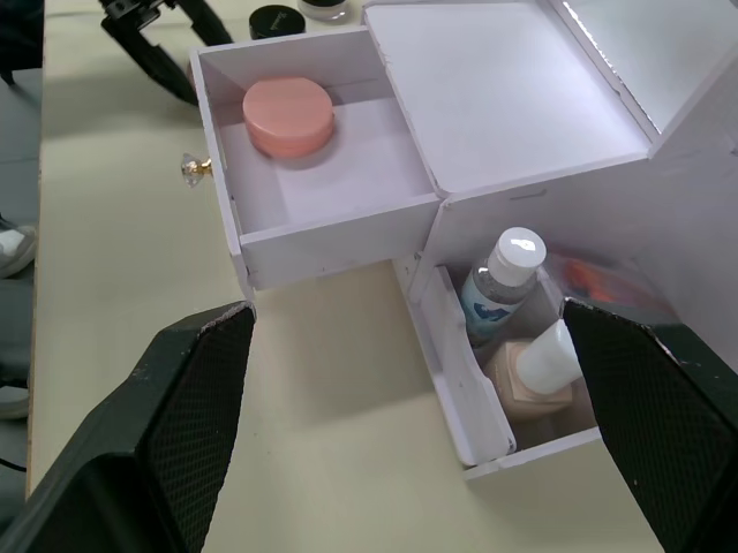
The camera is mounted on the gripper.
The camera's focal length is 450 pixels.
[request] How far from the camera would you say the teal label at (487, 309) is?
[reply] 243 mm
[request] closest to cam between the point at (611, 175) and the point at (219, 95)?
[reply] the point at (611, 175)
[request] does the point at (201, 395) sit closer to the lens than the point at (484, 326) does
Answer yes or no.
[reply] yes
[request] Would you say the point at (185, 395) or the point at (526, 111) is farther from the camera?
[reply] the point at (526, 111)
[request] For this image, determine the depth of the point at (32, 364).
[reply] 277 mm
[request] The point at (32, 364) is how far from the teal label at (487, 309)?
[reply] 275 mm
